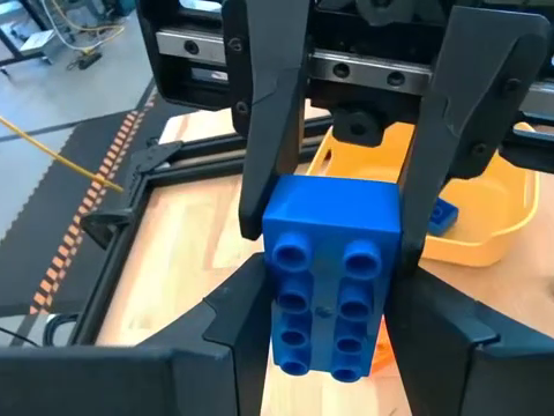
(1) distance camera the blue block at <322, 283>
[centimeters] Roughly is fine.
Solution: 10 centimeters
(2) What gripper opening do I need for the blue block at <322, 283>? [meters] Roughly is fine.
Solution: 0.03 meters
